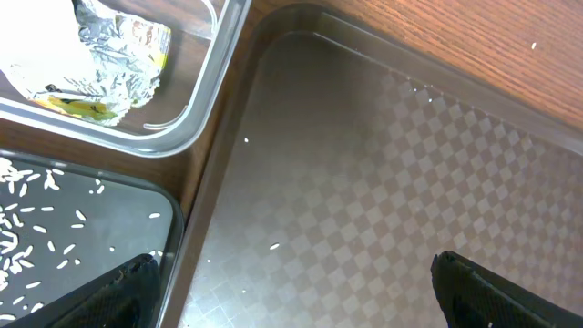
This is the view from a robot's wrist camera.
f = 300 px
Looking down the gripper's axis, the fingertips are behind the brown tray at [383, 165] by 14 cm.
The lateral offset of the brown tray at [383, 165] from the gripper fingertips is 7 cm right.
